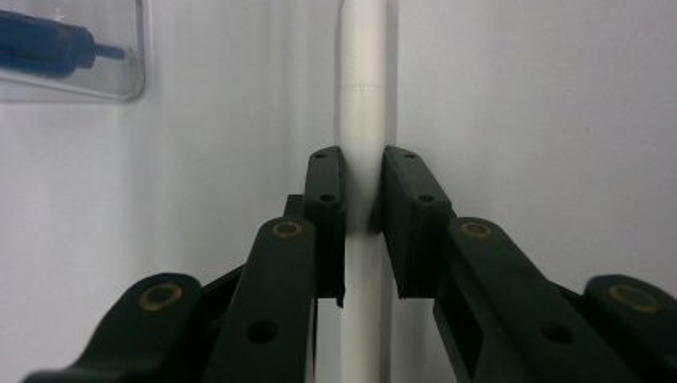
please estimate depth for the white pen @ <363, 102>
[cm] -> 9.0 cm
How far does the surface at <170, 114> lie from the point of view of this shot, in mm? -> 114 mm
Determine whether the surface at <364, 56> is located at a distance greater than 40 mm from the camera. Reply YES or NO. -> YES
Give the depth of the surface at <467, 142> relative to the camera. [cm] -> 10.5 cm
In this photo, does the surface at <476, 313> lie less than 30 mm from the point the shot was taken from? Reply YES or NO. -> NO
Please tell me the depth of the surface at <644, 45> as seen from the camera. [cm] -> 9.6 cm
